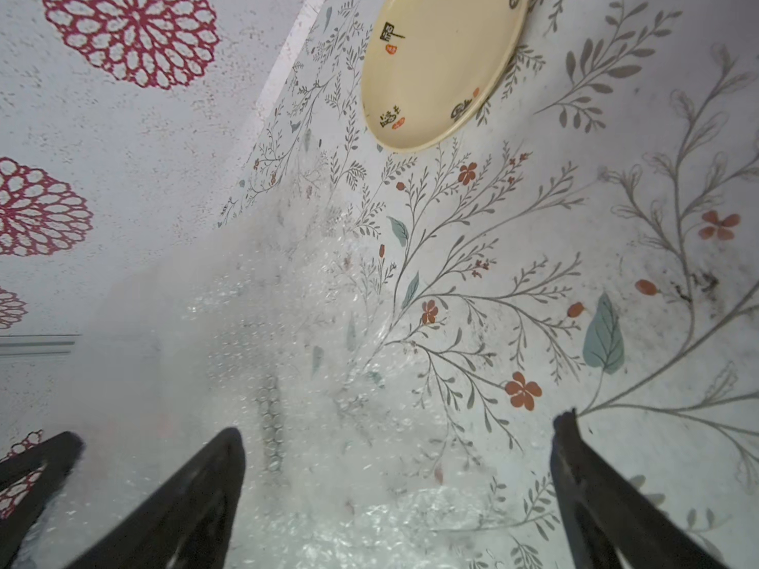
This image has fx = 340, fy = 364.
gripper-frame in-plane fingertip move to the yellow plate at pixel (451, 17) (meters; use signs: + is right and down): (0.037, -0.122)
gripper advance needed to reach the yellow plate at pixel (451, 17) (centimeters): 23.9
